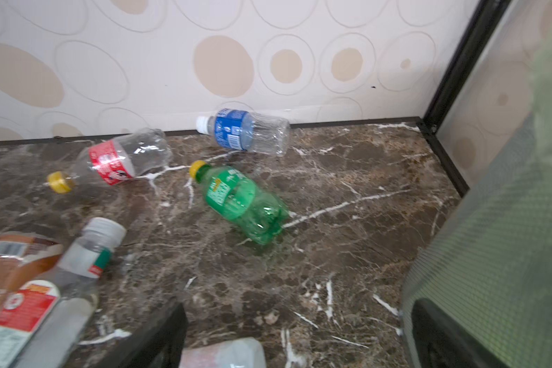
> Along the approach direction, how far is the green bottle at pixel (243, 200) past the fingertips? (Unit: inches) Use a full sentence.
Ignoring sideways offset, the green bottle at pixel (243, 200) is ahead of the fingertips along the approach axis by 7.5 inches.
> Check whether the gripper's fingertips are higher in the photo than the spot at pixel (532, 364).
Yes.
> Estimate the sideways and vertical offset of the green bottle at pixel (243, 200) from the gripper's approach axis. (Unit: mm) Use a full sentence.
The alignment correction needed for the green bottle at pixel (243, 200) in the gripper's frame is 66 millimeters to the left and 69 millimeters down.
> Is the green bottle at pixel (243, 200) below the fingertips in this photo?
No.
